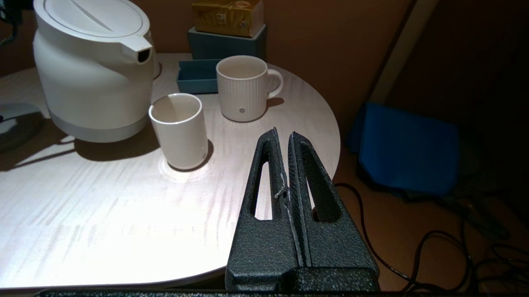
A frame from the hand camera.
Input: How wide is the spout at [137, 48] from the gripper's point of view?
Output: approx. 3.4 cm
Input: need width of the handled white mug at [243, 71]
Output: approx. 12.1 cm
Input: How far does the camera sit from the handled white mug at [243, 71]?
Output: approx. 50.7 cm
Input: what depth is the spout at [137, 48] at
Output: approx. 28.9 cm
